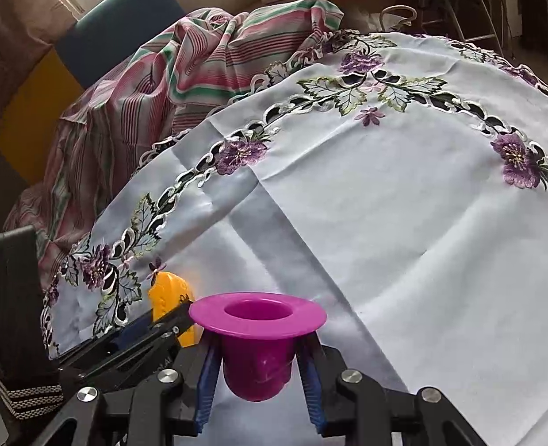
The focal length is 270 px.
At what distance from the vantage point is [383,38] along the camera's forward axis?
0.326 meters

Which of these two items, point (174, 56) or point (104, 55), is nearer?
point (174, 56)

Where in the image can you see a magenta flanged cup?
[258, 319]

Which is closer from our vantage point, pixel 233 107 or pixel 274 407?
pixel 274 407

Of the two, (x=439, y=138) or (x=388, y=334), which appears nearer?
(x=388, y=334)

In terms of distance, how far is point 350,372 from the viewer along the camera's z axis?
77 millimetres

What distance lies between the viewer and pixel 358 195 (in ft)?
0.688

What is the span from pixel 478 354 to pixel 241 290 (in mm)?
178

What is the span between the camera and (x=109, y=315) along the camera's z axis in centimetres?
25.2

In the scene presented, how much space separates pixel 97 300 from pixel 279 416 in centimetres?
25.2

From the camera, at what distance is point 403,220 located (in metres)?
0.183

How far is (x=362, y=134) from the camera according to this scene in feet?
0.795

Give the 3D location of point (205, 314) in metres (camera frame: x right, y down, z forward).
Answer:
(-0.027, 0.036, 0.101)

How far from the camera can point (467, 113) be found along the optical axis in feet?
0.685

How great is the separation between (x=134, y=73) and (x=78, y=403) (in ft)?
1.661

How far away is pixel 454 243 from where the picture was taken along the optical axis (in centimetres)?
15.8

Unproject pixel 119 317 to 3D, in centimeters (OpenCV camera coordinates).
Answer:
(-16.4, 9.7, 24.3)

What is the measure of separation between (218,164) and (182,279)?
0.140 meters
